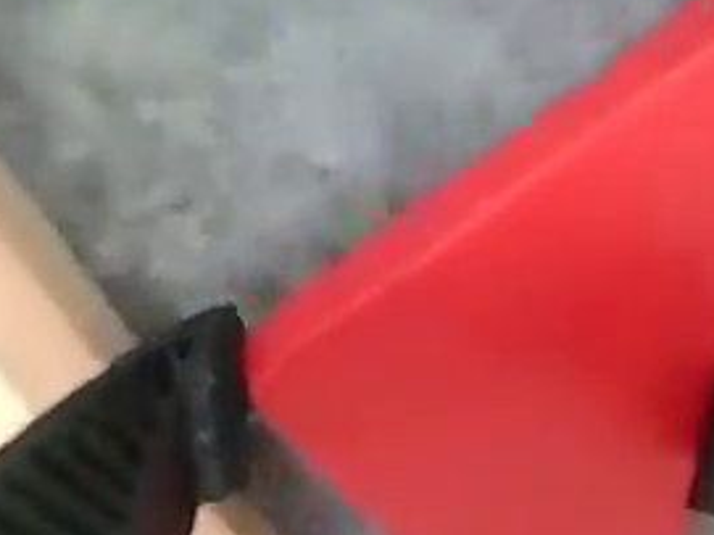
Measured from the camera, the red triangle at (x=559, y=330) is eleven centimetres away.
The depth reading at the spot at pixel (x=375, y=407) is eleven centimetres.
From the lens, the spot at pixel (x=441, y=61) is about eleven centimetres away.
